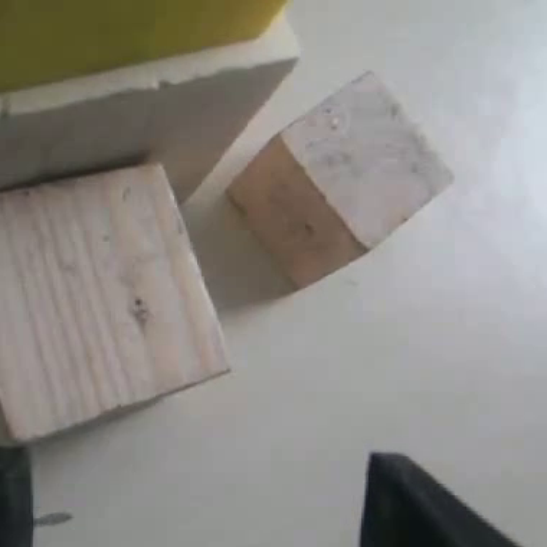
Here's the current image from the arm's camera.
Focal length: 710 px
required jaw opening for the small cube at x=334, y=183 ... 53 millimeters.
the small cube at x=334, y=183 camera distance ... 183 millimeters.
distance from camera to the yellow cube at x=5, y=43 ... 107 millimeters.
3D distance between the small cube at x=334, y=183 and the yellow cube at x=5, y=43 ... 100 millimeters.
